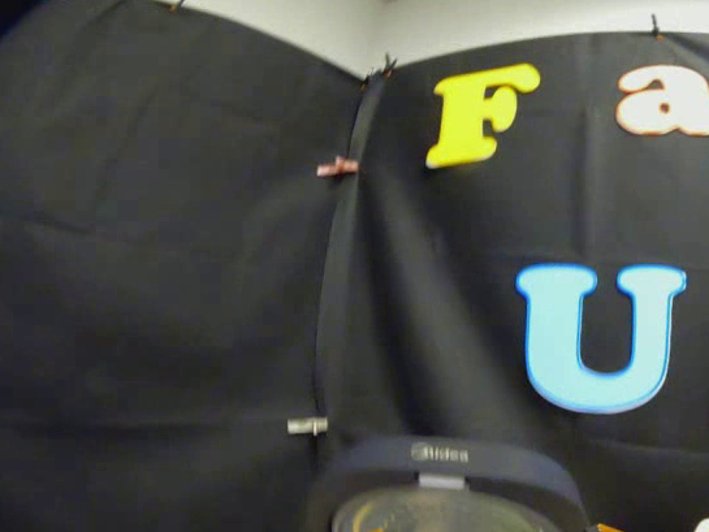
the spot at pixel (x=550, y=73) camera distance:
35.6 in.
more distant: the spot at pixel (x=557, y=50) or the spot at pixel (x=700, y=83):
The spot at pixel (x=557, y=50).
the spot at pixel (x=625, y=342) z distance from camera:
25.0 in.
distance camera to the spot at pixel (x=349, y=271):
43.2 in.
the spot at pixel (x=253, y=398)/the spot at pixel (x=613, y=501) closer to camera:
The spot at pixel (x=613, y=501).
